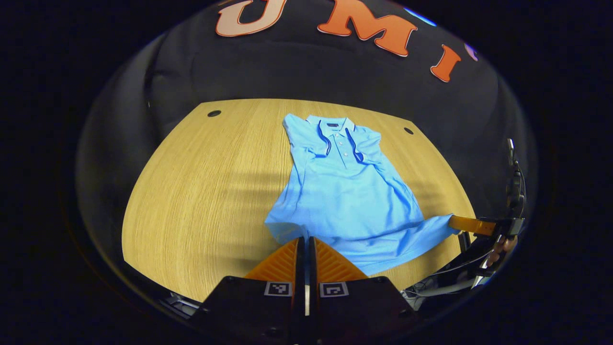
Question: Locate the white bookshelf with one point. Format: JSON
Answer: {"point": null}

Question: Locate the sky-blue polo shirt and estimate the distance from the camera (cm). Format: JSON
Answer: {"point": [349, 191], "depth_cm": 30.6}

